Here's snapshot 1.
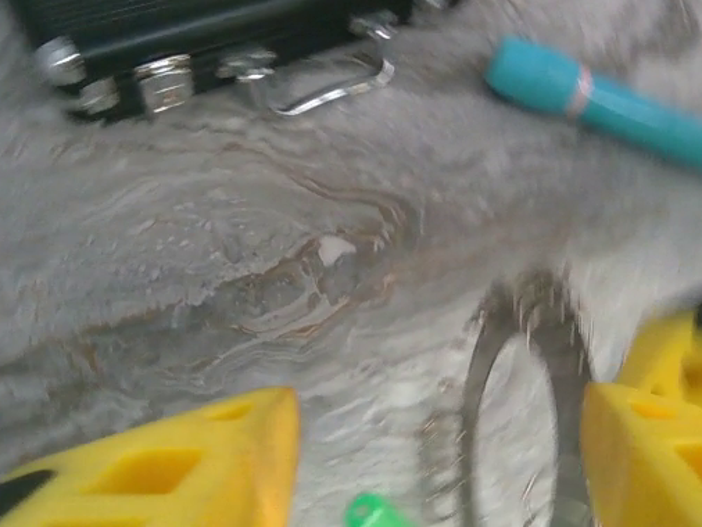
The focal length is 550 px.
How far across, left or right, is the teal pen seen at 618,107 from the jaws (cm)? 13.3 right
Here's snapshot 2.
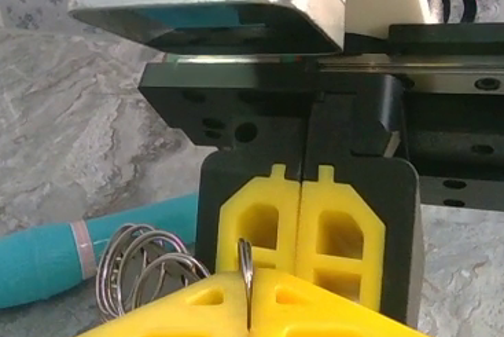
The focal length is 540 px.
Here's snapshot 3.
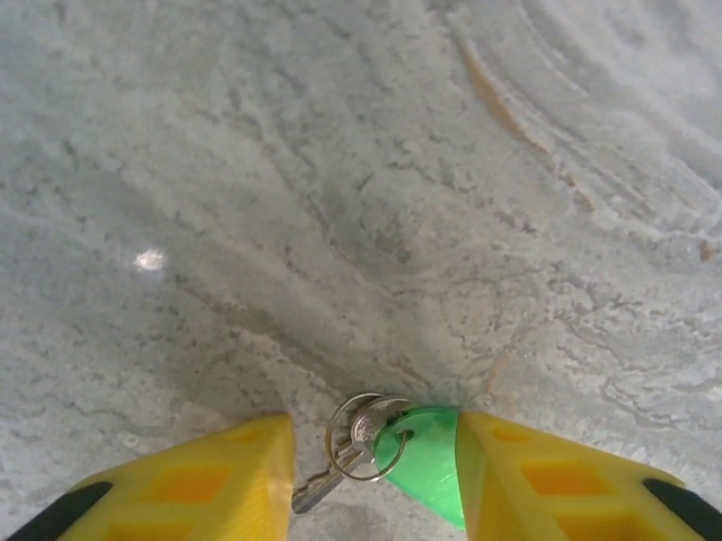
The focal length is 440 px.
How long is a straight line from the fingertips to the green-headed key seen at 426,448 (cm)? 1.4
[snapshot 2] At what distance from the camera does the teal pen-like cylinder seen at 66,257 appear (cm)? 32.7
